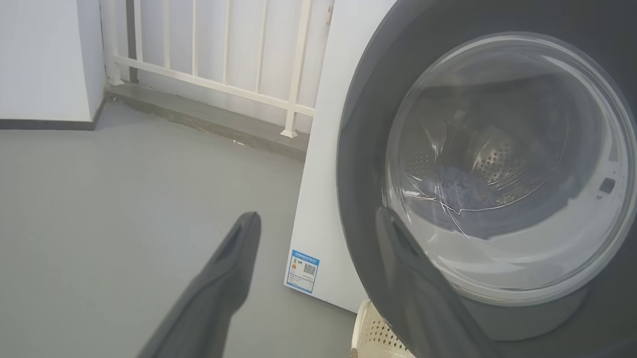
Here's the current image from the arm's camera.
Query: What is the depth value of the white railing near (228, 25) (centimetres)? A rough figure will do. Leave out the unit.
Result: 121
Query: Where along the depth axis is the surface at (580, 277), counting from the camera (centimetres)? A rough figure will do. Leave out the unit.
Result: 47
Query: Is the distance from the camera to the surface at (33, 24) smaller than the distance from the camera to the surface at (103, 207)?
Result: No.
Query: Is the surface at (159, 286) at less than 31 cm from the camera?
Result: No.
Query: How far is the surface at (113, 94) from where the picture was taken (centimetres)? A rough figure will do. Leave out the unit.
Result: 150
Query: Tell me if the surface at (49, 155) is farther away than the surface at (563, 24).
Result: Yes.
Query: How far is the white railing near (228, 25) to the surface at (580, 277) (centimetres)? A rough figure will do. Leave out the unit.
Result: 138
